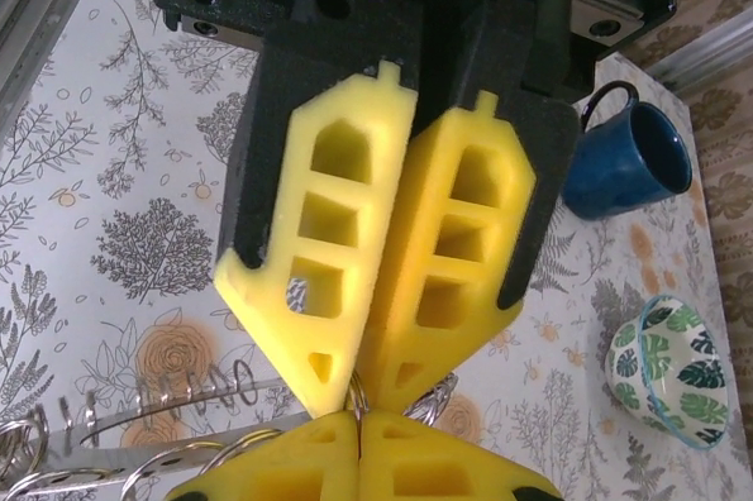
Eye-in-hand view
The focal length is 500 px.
Query: For alignment with the blue mug, would you move the gripper left or right?
Result: Right
Query: Does the TCP fall short of the blue mug after 10 cm along its heading? Return a boolean.
Result: True
